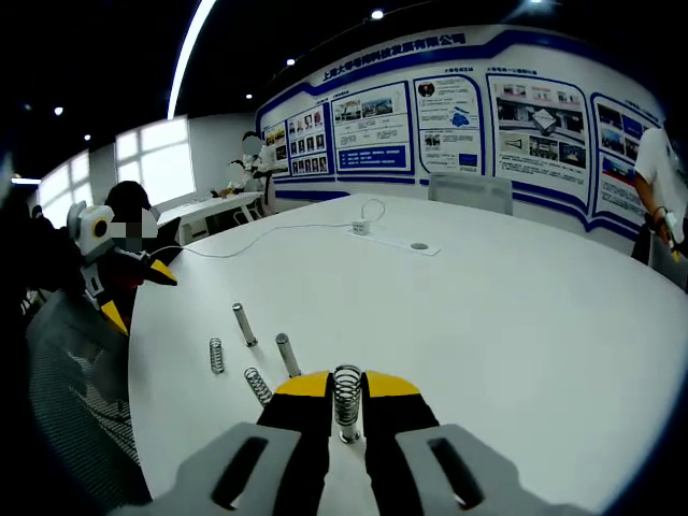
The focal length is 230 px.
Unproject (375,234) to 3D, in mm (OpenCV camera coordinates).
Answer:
(73, -79, 583)

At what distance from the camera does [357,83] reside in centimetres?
205.7

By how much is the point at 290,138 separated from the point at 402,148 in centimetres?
214.6

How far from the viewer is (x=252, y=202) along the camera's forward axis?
229.2 centimetres

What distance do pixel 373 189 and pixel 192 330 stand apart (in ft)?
8.531

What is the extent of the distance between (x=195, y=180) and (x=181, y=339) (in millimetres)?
4645

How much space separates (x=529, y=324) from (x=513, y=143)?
1903 millimetres

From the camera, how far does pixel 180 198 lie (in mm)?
3411

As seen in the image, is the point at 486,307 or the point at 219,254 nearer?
the point at 486,307

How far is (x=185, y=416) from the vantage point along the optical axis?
0.483ft

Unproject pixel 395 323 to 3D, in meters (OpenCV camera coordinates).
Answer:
(0.060, 0.073, 0.278)

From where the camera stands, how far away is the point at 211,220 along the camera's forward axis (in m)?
2.780

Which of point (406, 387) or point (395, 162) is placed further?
point (395, 162)

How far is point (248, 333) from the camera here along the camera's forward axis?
0.244m

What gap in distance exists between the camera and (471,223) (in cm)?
65.8

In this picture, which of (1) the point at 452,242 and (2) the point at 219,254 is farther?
(2) the point at 219,254

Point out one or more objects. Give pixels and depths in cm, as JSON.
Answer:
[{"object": "pin", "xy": [348, 436], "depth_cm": 14.1}, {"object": "upright spring", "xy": [346, 400], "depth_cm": 11.6}]

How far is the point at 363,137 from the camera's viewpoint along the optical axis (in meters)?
2.360
